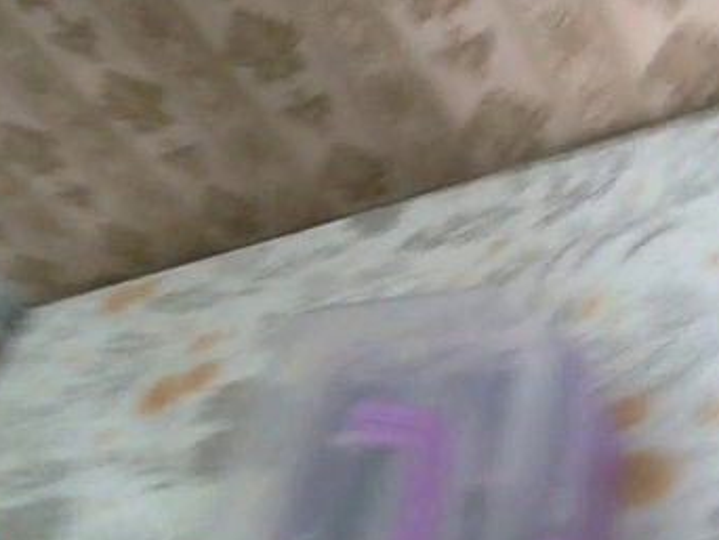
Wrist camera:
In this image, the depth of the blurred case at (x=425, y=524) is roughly 31.7 centimeters.
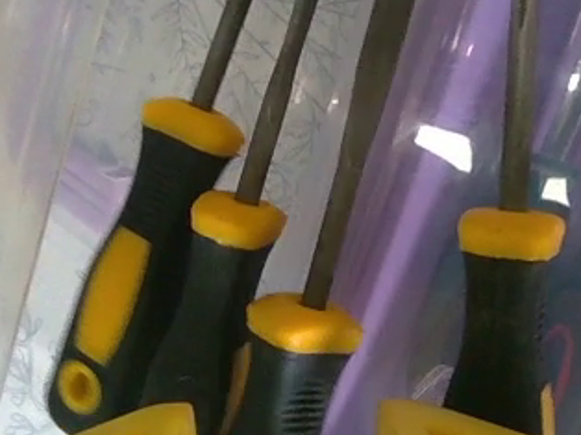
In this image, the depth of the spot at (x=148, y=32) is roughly 21.3 centimeters.
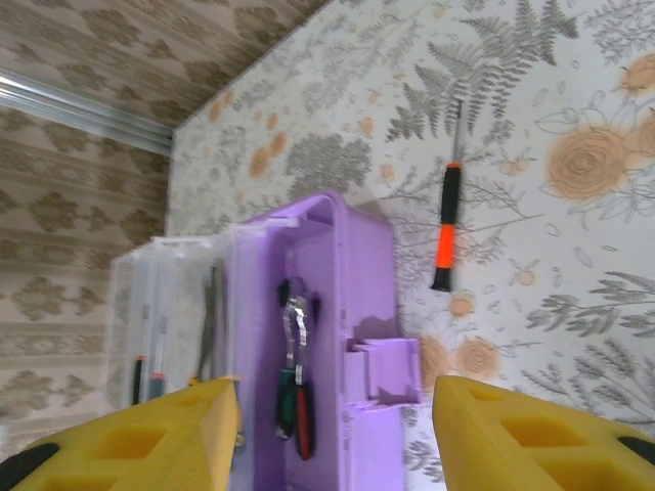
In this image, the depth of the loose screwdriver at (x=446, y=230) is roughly 29.0 centimeters.
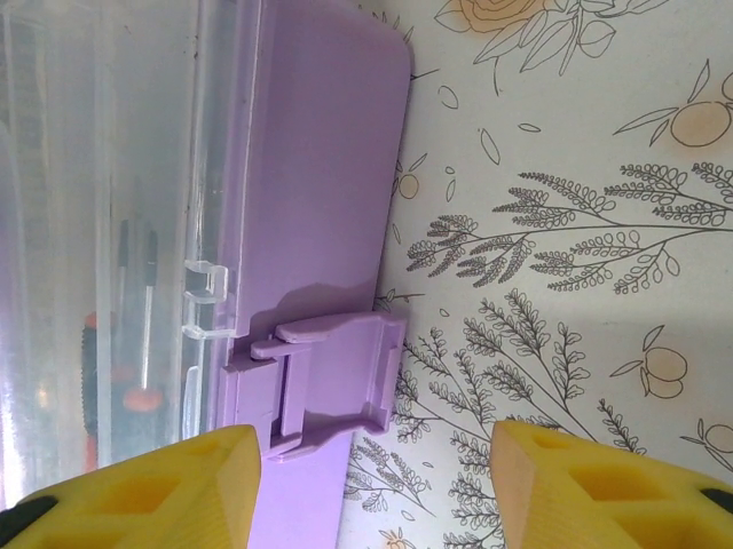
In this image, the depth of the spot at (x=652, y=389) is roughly 11.7 centimeters.
